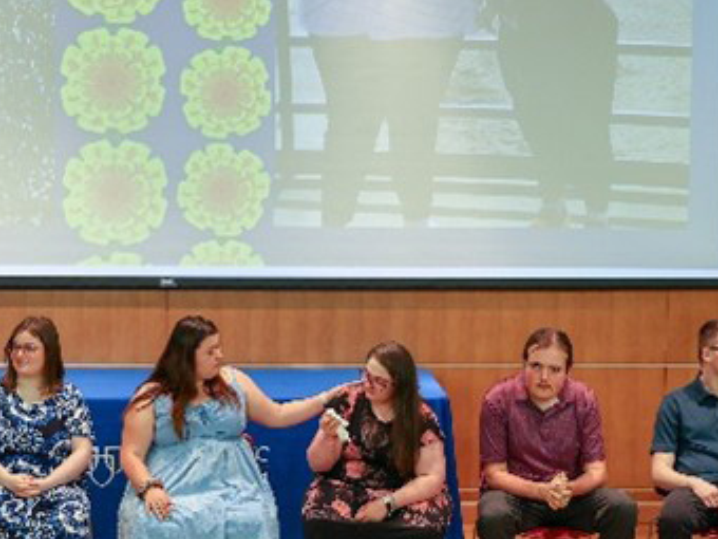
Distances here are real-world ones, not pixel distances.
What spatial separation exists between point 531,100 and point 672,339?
44.4 inches

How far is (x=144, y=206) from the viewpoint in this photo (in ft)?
25.0

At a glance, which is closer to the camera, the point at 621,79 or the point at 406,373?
the point at 406,373

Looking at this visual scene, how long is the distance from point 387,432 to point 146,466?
2.55 ft

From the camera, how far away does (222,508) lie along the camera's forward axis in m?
6.12

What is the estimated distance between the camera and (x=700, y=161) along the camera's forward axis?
26.1ft

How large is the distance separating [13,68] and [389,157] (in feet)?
4.94

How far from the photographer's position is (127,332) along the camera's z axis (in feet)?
25.2

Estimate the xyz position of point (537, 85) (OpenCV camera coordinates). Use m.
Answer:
(0.70, -0.72, 7.81)

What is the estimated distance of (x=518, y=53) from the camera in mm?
7786

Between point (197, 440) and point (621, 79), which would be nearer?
point (197, 440)

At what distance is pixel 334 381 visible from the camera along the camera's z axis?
744 centimetres

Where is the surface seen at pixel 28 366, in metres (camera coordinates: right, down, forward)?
(-1.04, 0.31, 6.16)

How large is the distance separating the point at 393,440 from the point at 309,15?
2183 millimetres

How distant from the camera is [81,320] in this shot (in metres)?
7.66

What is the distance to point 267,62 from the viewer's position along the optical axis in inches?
301

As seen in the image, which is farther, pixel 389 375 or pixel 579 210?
pixel 579 210

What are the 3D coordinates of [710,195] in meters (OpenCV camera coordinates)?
(1.40, -0.29, 7.97)

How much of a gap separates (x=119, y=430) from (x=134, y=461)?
33.3 inches

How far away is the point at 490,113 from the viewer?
778 cm

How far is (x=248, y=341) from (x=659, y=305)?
1662 mm
